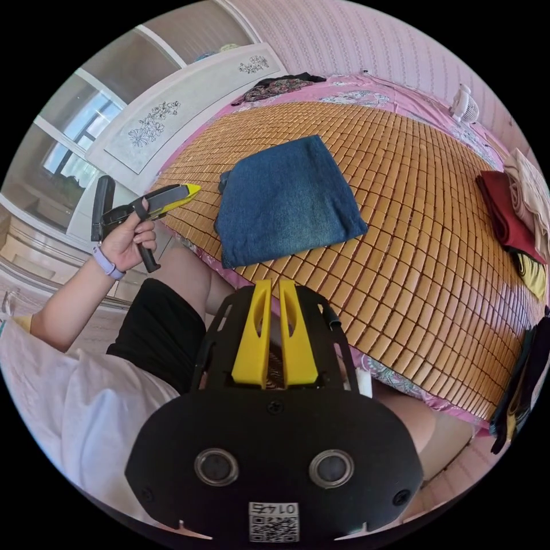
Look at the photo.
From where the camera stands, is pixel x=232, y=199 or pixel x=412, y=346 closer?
pixel x=412, y=346

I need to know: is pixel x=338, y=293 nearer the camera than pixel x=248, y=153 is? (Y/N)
Y

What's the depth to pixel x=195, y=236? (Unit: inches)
approx. 15.5 inches

